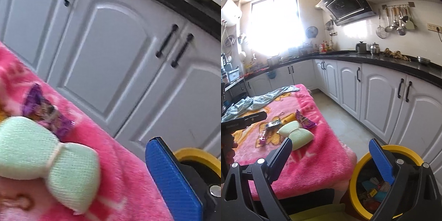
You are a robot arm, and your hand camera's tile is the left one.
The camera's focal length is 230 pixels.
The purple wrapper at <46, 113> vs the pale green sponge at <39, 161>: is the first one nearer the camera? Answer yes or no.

no

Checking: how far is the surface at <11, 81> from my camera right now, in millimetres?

Approximately 326 millimetres.

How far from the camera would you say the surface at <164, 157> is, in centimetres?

10.6 centimetres.

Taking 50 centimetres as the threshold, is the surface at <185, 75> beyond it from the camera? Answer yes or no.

yes

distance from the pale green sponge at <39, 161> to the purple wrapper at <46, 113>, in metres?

I'd say 0.070 metres.

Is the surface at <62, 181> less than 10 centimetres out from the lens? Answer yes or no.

no

